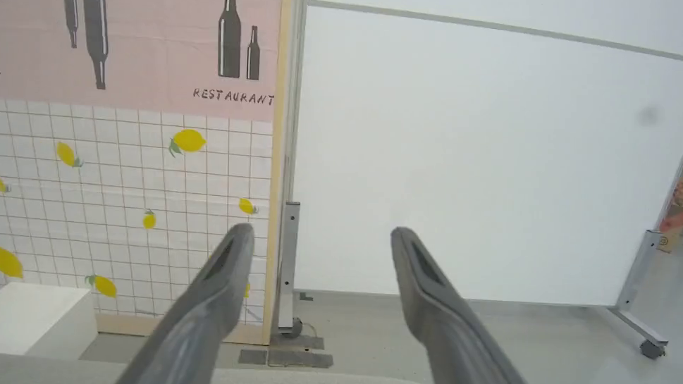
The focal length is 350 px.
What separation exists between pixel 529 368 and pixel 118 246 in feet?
3.365

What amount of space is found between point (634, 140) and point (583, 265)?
14.16 inches

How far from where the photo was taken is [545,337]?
1008 mm

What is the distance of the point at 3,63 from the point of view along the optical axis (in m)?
0.607

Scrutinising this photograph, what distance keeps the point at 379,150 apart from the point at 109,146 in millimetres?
606

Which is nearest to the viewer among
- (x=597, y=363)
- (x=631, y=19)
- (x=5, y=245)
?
(x=5, y=245)

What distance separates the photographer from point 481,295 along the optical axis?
103.9 cm

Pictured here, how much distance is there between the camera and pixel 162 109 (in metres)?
0.659

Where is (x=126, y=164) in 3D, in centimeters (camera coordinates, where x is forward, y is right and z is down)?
(68.3, -44.3, -5.7)

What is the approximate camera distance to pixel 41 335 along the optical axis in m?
0.612

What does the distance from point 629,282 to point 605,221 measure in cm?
21.5

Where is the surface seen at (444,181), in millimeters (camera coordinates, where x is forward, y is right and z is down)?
(925, 264, -26)

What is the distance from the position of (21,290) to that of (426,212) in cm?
100.8

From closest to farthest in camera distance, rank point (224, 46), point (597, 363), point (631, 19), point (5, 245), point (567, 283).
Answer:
point (224, 46) → point (5, 245) → point (631, 19) → point (597, 363) → point (567, 283)

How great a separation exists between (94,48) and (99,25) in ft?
0.140

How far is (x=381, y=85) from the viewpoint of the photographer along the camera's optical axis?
0.843 meters

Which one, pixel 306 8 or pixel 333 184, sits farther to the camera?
pixel 333 184

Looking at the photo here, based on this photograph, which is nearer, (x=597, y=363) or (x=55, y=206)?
(x=55, y=206)

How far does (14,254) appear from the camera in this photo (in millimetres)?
721

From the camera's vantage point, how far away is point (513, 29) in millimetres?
826

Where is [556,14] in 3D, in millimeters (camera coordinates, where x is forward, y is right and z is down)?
(821, 479, -397)

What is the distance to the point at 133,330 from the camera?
0.797 m
